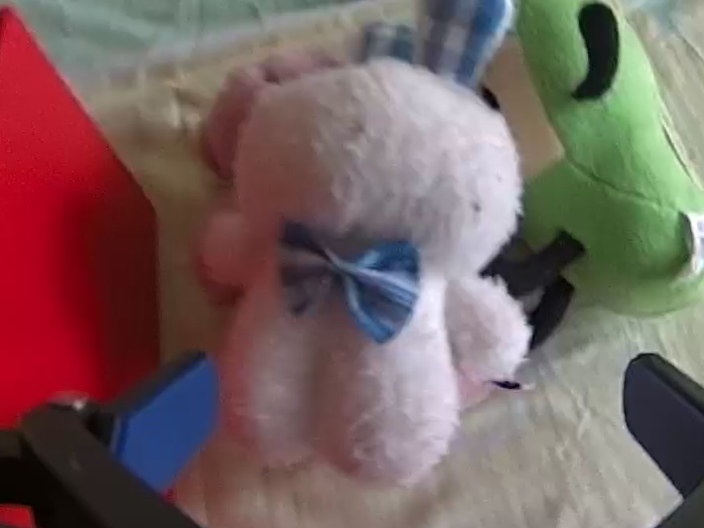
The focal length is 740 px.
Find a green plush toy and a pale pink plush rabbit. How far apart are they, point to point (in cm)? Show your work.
Green plush toy: at (619, 228), depth ≈ 21.8 cm
Pale pink plush rabbit: at (375, 175), depth ≈ 18.3 cm
Offset across the image ≈ 7.1 cm
Depth offset = 21.8 - 18.3 = 3.5 cm
Total distance = √(offset across the image² + depth offset²) = √(7.1² + 3.5²) = 7.9 cm
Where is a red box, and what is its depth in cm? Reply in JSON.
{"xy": [45, 305], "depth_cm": 18.9}
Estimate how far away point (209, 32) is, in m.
0.361
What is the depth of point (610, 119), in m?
0.223
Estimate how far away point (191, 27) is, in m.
0.366
